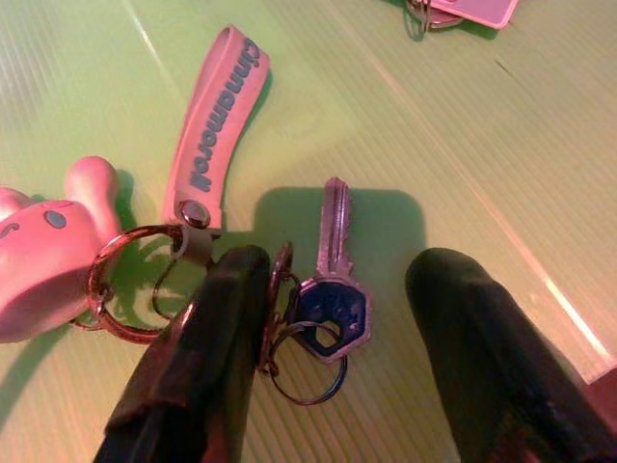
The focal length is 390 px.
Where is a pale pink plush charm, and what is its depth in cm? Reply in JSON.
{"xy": [47, 247], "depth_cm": 9.5}
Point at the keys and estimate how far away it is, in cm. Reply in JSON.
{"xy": [333, 289], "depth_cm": 10.2}
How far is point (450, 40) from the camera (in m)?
0.14
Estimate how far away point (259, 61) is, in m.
0.13
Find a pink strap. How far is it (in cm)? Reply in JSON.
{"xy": [211, 125], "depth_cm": 11.9}
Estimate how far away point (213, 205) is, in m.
0.12
